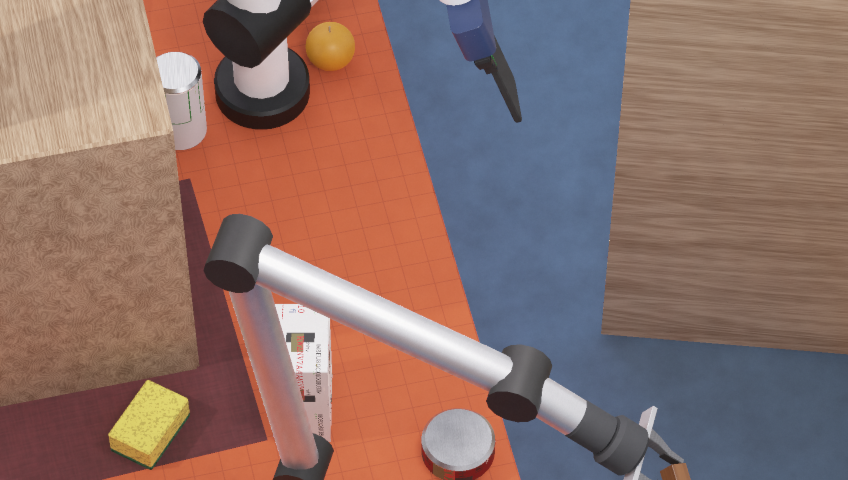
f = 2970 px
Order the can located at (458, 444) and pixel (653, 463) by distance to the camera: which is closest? The can located at (458, 444)
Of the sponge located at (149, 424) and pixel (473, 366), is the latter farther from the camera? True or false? False
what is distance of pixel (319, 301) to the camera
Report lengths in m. Approximately 2.95 m
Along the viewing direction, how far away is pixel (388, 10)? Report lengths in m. Approximately 4.77 m
